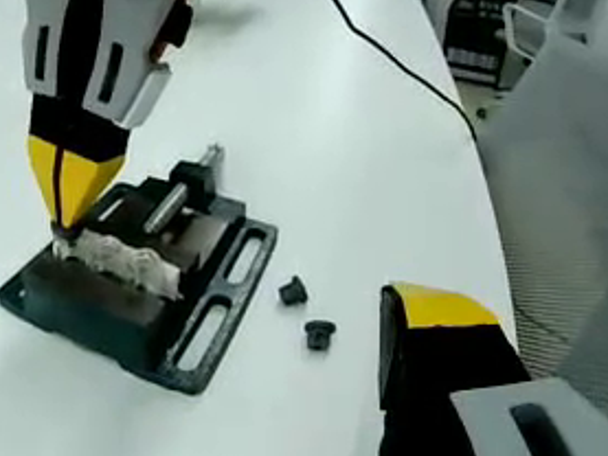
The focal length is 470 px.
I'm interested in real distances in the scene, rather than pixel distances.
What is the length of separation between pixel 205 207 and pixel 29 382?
170mm

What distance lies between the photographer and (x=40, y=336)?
232mm

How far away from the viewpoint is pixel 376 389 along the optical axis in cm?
25.7

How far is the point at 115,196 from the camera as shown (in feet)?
1.125

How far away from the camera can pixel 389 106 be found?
0.594 meters

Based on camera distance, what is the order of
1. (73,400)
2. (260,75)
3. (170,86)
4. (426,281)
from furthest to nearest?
(260,75) > (170,86) > (426,281) > (73,400)

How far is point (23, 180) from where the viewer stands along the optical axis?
0.338m

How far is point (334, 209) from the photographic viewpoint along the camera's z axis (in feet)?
1.284

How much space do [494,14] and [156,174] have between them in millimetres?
2918

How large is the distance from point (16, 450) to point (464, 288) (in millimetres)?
298

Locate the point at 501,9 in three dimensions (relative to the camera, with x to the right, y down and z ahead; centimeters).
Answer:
(136.7, -125.2, 259.2)

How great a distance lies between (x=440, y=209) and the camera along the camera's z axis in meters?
0.414

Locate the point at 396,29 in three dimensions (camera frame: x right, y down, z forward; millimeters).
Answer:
(222, -417, 953)

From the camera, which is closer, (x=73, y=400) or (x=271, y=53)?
(x=73, y=400)

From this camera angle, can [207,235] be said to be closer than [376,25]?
Yes

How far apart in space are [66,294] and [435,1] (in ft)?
10.353

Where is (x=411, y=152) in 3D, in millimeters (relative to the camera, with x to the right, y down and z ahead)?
(119, -76, 497)

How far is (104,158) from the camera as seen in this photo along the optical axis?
19.3 cm

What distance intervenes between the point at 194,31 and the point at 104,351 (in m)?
0.677

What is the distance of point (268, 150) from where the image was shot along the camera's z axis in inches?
17.79

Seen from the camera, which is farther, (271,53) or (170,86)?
(271,53)

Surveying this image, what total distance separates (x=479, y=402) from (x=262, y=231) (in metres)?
0.272

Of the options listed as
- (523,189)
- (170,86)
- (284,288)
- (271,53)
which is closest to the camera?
(284,288)
